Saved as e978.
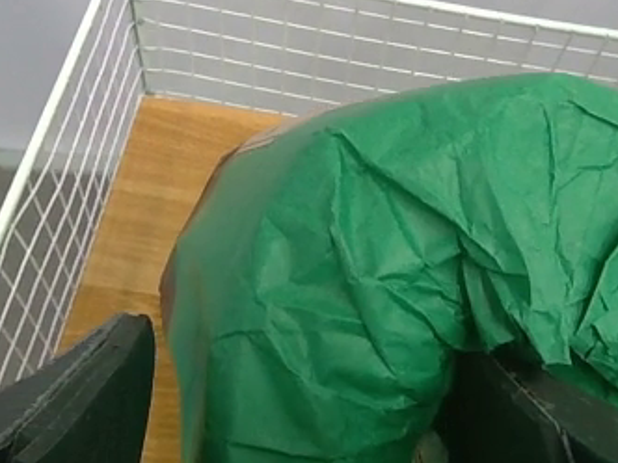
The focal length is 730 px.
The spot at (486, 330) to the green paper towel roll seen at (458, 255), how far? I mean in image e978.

1.2 cm or so.

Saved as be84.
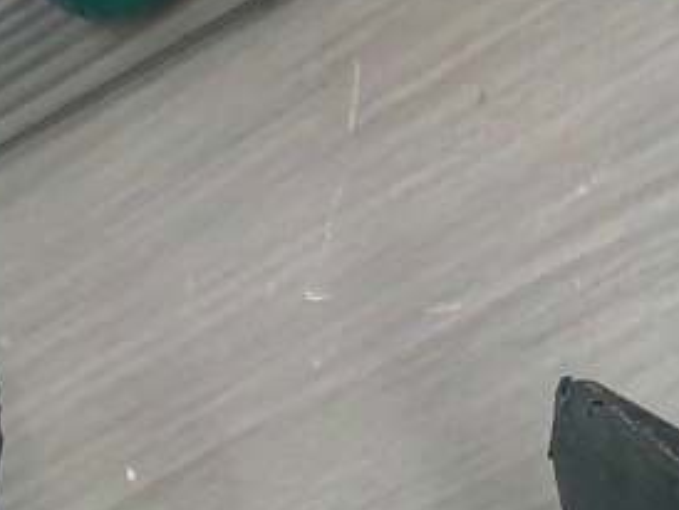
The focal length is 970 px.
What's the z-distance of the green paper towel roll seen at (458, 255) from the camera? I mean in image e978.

Somewhere near 11.2 cm.

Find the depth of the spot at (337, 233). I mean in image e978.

The depth is 10.9 cm.

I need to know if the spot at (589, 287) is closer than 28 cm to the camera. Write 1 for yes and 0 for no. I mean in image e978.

1

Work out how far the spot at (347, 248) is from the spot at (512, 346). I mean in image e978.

Straight line: 3.1 cm.

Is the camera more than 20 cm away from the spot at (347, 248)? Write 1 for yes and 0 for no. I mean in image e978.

0

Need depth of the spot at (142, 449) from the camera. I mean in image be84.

It's roughly 35.0 cm from the lens.

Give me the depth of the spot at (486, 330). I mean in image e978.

Estimated at 11.0 cm.

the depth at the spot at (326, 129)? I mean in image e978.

That's 11.7 cm.

